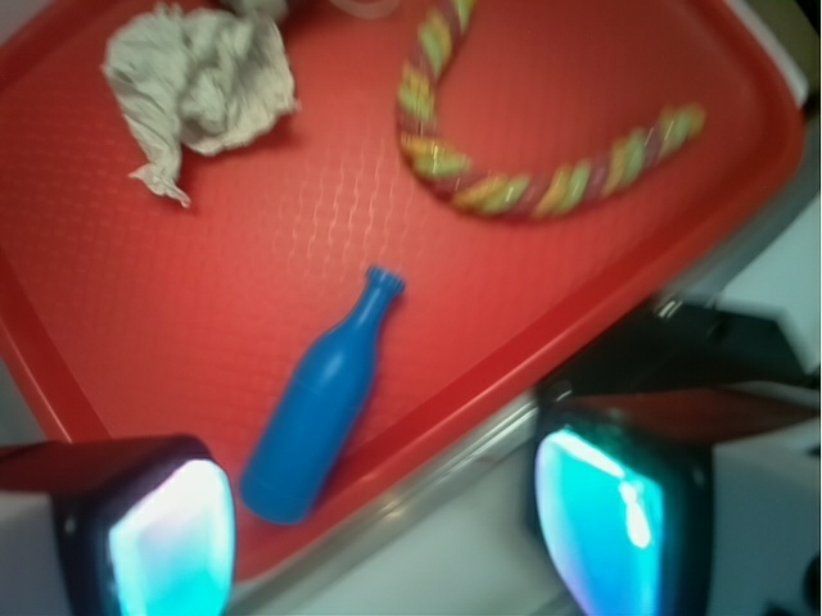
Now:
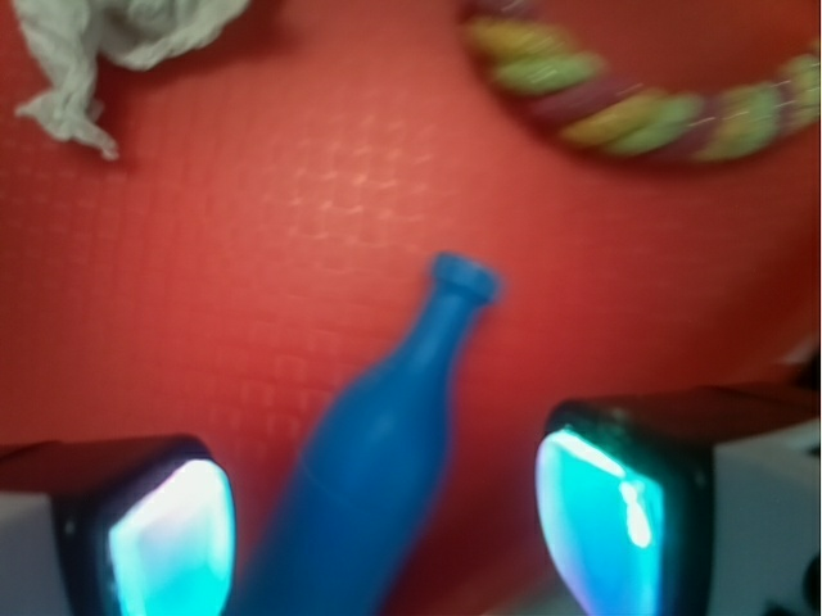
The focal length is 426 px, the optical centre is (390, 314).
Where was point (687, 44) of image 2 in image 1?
[537, 142]
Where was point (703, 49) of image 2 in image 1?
[548, 145]
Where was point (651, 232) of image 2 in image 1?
[506, 259]
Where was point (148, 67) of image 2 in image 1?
[211, 153]
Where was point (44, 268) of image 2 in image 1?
[136, 270]
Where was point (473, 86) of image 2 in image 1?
[401, 171]
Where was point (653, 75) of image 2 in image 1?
[512, 163]
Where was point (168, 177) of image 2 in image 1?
[219, 219]
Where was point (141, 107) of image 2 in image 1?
[203, 176]
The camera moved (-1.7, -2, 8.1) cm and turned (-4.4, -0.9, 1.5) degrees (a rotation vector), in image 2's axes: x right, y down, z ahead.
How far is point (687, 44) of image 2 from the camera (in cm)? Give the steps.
Same point in image 1: (537, 142)
Lens distortion: too large to triangulate
Estimated depth ≈ 11.9 cm
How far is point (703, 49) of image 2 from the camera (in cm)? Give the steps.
Same point in image 1: (548, 145)
Lens distortion: too large to triangulate
Estimated depth ≈ 11.9 cm
